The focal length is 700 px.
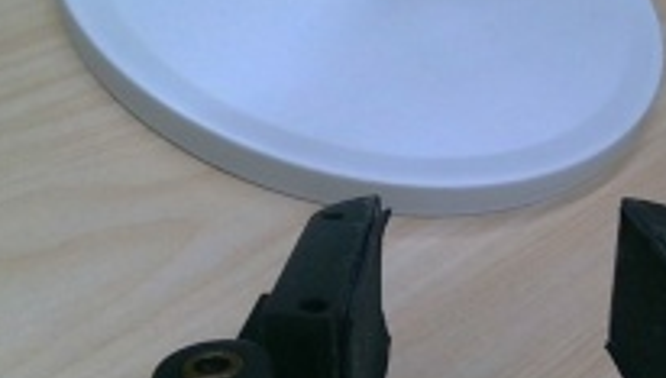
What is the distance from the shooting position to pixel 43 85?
21.4cm

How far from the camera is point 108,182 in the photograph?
19.4 centimetres

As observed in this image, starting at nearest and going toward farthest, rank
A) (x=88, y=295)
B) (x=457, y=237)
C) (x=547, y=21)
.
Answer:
(x=88, y=295) → (x=457, y=237) → (x=547, y=21)

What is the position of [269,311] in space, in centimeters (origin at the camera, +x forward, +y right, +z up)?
(8.0, -0.7, -1.4)

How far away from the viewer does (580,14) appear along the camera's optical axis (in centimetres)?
25.5

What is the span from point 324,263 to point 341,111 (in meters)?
0.12

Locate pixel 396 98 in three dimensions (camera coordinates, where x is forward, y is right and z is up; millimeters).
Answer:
(212, 19, 27)

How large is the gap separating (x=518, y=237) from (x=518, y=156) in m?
0.02

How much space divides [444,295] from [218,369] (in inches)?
4.40

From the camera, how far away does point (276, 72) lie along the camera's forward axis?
0.696ft

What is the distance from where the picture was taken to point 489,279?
0.609 ft

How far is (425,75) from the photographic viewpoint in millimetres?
221

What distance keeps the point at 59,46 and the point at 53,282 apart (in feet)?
0.27

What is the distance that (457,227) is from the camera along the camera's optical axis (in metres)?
0.20

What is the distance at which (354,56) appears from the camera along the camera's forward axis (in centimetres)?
22.2

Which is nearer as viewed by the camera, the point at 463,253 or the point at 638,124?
the point at 463,253

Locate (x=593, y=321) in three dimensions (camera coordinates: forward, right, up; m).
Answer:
(0.180, 0.070, -0.036)

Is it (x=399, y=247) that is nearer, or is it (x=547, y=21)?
(x=399, y=247)

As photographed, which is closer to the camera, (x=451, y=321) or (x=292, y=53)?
(x=451, y=321)

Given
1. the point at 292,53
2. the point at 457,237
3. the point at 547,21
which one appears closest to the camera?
the point at 457,237

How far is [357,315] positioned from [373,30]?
0.527 feet

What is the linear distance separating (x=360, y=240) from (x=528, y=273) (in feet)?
0.35

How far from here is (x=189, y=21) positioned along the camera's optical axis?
222mm
